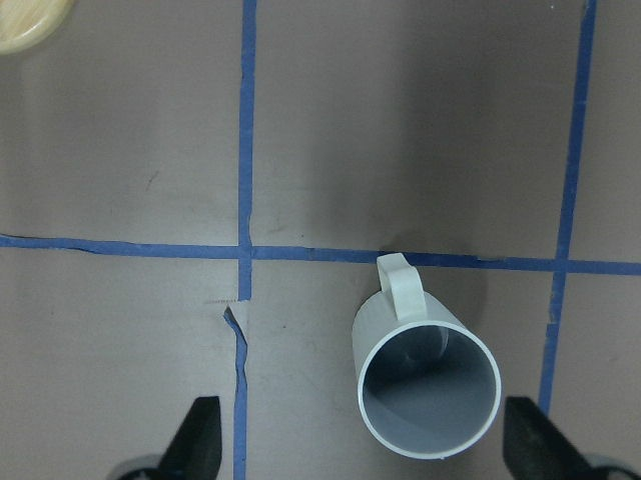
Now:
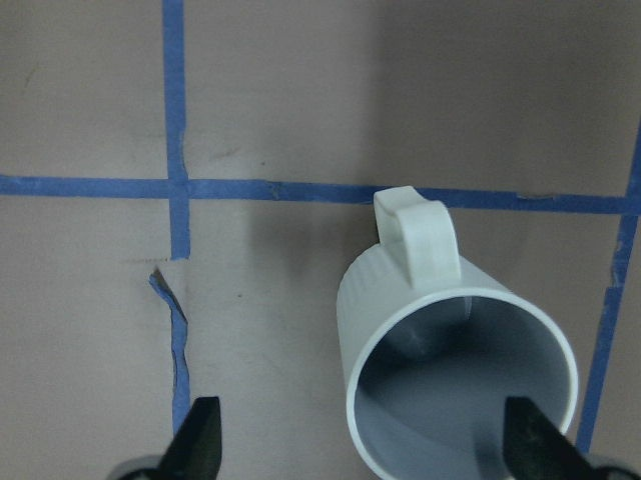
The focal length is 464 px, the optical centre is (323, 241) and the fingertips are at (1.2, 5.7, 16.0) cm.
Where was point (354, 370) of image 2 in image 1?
[361, 374]
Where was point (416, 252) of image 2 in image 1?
[399, 298]
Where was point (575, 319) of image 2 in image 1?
[526, 347]
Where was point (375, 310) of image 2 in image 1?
[374, 334]
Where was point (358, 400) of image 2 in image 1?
[366, 396]
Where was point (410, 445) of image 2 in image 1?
[401, 429]
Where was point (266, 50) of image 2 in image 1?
[306, 163]
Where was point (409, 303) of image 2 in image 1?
[394, 329]
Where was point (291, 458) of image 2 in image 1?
[319, 450]
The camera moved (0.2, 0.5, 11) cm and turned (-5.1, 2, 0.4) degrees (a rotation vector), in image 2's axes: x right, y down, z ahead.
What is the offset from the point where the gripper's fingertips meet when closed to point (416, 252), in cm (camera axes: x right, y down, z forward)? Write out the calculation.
Match in image 1: (399, 298)
Lens distortion: small
Without the rotation = (399, 298) rotated by (5.1, -2, -0.4) degrees = (382, 256)
Parallax in x = 382 - 416 = -34 px
Pixels from centre = 382 - 323 = 59 px
Depth = (focal length · move right - pixels from centre · move ahead) / parallax = (464 · 0.2 - 59 · 11) / (-34) = (92.8 - 649) / (-34) = -556.2 / (-34) = 16.4 cm
Right of the camera = (x - centre x) · depth / focal length = (416 - 323) · 16.4 / 464 = 3.3 cm
Down from the camera = (y - centre y) · depth / focal length = (252 - 241) · 16.4 / 464 = 0.4 cm
Offset = (right, down, depth) - fingertips = (3.3, 0.4, 16.4) - (1.2, 5.7, 16.0) = (2.1, -5.3, 0.4) cm
If I closed now, would that point be between the fingertips? no
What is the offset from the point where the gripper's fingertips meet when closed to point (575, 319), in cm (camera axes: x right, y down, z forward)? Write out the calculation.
Match in image 1: (526, 347)
Lens distortion: small
Without the rotation = (526, 347) rotated by (5.1, -2, -0.4) degrees = (505, 302)
Parallax in x = 505 - 575 = -70 px
Pixels from centre = 505 - 323 = 182 px
Depth = (focal length · move right - pixels from centre · move ahead) / parallax = (464 · 0.2 - 182 · 11) / (-70) = (92.8 - 2002) / (-70) = -1909.2 / (-70) = 27.3 cm
Right of the camera = (x - centre x) · depth / focal length = (575 - 323) · 27.3 / 464 = 14.8 cm
Down from the camera = (y - centre y) · depth / focal length = (319 - 241) · 27.3 / 464 = 4.6 cm
Offset = (right, down, depth) - fingertips = (14.8, 4.6, 27.3) - (1.2, 5.7, 16.0) = (13.6, -1.1, 11.3) cm
If I closed now, would that point be between the fingertips? no
